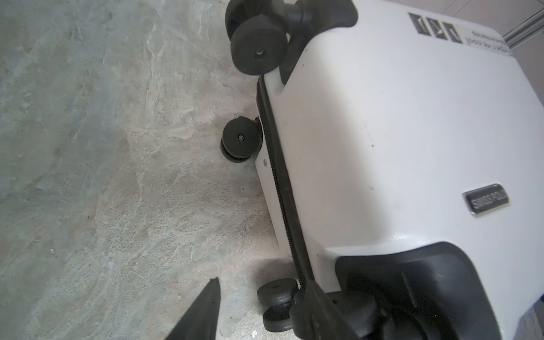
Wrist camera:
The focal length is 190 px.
[request] Estimate the camera's range to the wheels located at <241, 141>.
(A) 16 cm (B) 29 cm
[reply] B
[request] please estimate depth for the surface at <361, 155>
(A) 12 cm (B) 6 cm (C) 2 cm (D) 3 cm
[reply] A
[request] If I'm looking through this camera, how far away is the surface at <95, 312>?
(A) 31 cm (B) 16 cm (C) 44 cm (D) 22 cm
[reply] D
